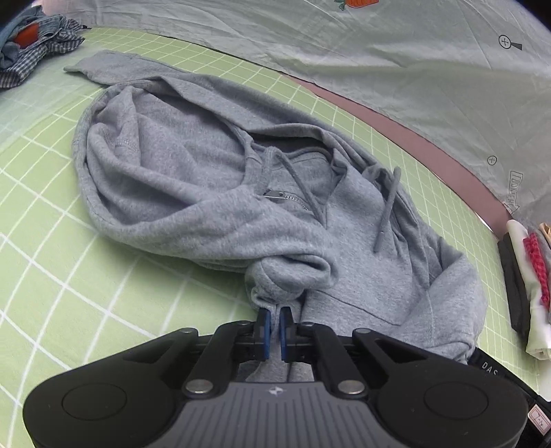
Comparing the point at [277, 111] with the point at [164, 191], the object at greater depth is the point at [277, 111].
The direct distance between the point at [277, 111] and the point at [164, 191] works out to 16.5 cm.
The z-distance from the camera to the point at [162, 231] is 13.4 cm.
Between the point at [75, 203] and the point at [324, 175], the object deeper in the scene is the point at [324, 175].
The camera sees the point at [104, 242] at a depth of 15.7 cm.
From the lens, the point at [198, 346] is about 8.7 cm away.
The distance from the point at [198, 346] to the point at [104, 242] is 12.5 cm.
